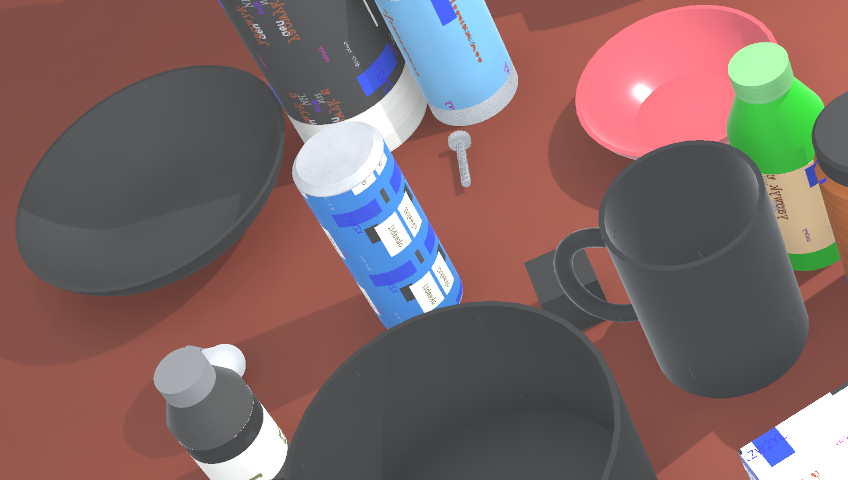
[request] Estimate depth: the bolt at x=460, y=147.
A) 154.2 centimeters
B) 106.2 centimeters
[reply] B
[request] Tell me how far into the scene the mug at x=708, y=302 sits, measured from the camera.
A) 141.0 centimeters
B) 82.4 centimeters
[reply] B
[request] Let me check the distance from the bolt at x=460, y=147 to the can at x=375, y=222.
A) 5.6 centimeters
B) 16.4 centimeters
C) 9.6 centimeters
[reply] B
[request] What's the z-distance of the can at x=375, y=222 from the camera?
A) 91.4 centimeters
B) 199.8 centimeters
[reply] A
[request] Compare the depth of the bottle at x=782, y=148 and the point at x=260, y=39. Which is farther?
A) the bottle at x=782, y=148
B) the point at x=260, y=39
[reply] B
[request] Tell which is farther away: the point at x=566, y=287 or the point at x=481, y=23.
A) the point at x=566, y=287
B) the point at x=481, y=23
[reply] B
